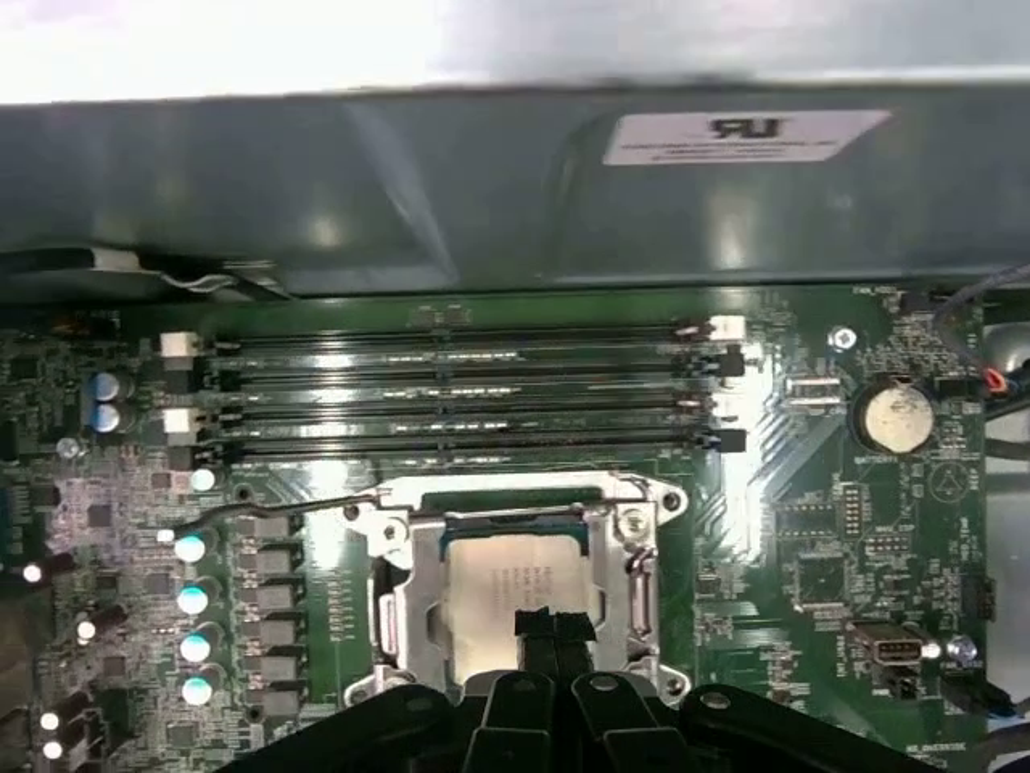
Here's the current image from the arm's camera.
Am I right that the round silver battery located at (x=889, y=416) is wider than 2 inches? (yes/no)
no
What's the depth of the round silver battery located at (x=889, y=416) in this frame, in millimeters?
I'd say 186 millimeters.
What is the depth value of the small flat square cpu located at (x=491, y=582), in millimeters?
Roughly 183 millimeters from the viewpoint.
